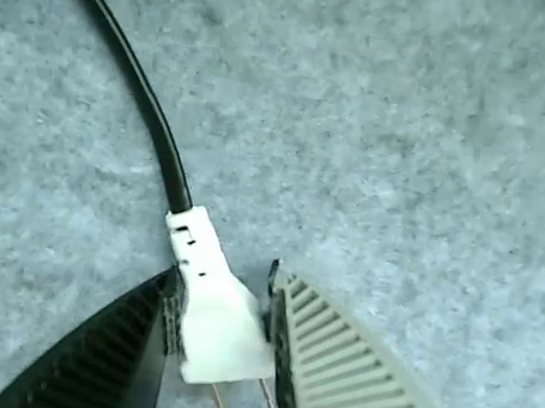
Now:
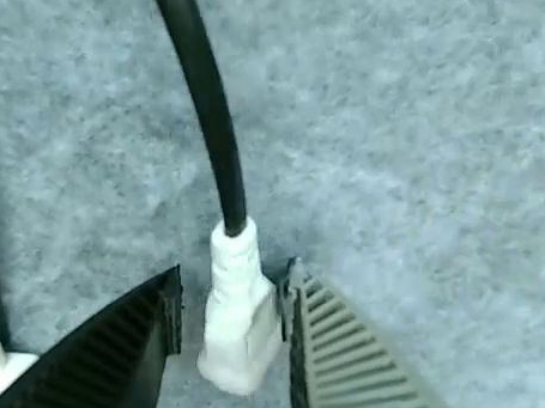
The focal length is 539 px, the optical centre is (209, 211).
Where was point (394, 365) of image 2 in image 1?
on the gripper
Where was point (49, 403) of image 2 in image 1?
on the gripper
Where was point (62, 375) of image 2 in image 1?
on the gripper
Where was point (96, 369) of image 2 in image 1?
on the gripper
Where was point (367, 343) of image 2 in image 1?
on the gripper
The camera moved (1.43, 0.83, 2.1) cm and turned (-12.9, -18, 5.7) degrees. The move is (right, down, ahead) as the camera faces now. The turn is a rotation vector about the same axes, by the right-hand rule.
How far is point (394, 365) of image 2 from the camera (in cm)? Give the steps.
Match in image 1: it moves with the camera, so can't triangulate
Depth by eye ≈ 9.4 cm
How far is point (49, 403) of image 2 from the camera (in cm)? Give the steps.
Match in image 1: it moves with the camera, so can't triangulate
Depth by eye ≈ 8.8 cm
